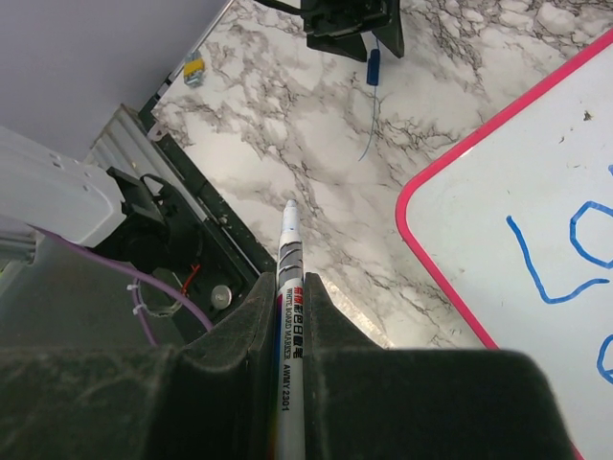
What's the distance from my viewpoint to the point at (420, 202) in millimetres? Answer in a sentence.
Answer: The image puts the point at (420, 202) at a depth of 212 mm.
Which object, the point at (473, 236) or the point at (336, 333), has more distance to the camera? Answer in a sentence.
Answer: Of the point at (473, 236) and the point at (336, 333), the more distant from the viewpoint is the point at (473, 236).
Kindly provide the distance between the point at (434, 248) and the point at (83, 159). In millimetres, please. Answer in a sentence.
Answer: The Euclidean distance from the point at (434, 248) to the point at (83, 159) measures 629 mm.
What's the range from the camera to the point at (434, 248) in millimetres? Answer in a sentence.
Answer: The point at (434, 248) has a depth from the camera of 216 mm.
Work out which of the point at (504, 319) and the point at (83, 159) is closer to the camera. Answer in a sentence.
Answer: Of the point at (504, 319) and the point at (83, 159), the camera is closer to the point at (504, 319).
distance camera the point at (196, 85)
In millimetres, please. Answer in a sentence.
Answer: From the look of it, the point at (196, 85) is 547 mm from the camera.
